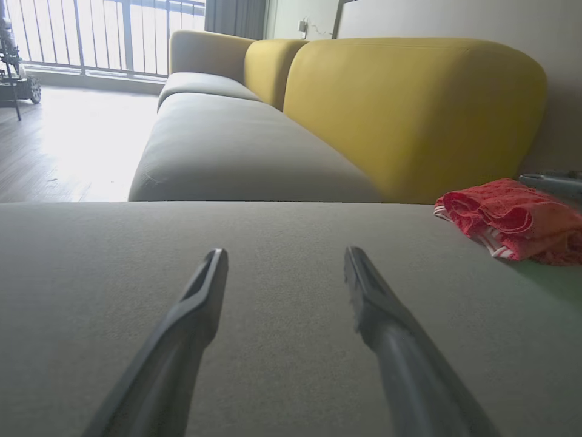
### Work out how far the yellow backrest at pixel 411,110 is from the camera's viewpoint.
About 70.1 cm.

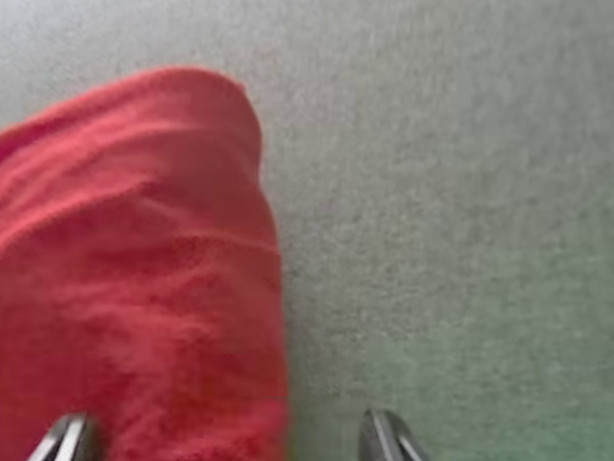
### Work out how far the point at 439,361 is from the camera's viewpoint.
About 10.9 cm.

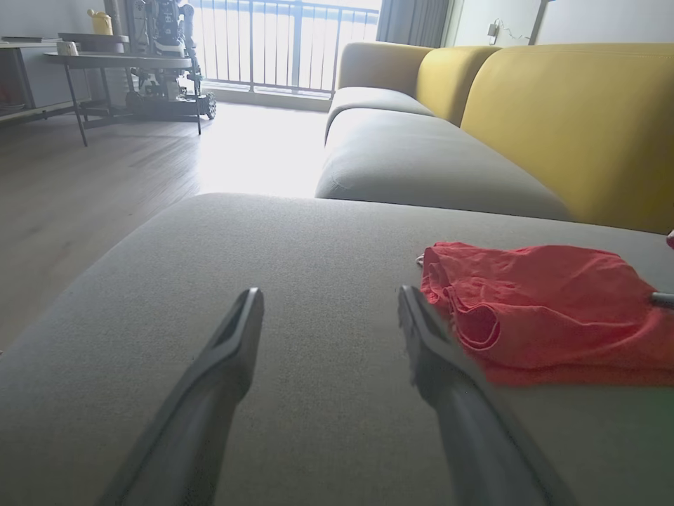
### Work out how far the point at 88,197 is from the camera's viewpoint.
About 139.3 cm.

